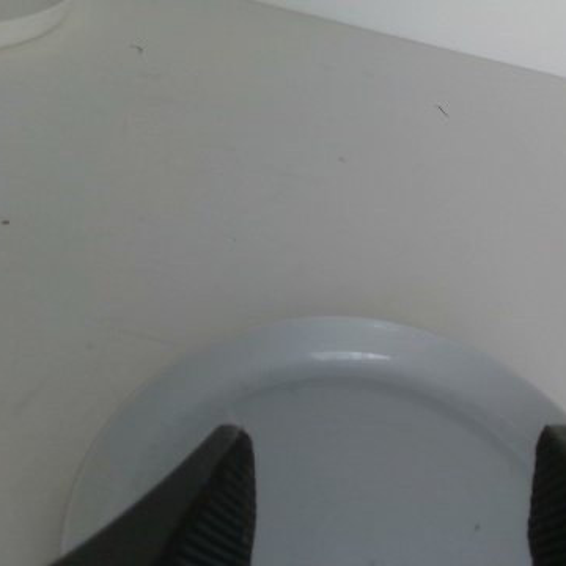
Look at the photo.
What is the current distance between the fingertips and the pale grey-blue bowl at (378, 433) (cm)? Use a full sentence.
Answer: The straight-line distance between the gripper tips and the pale grey-blue bowl at (378, 433) is 15.6 cm.
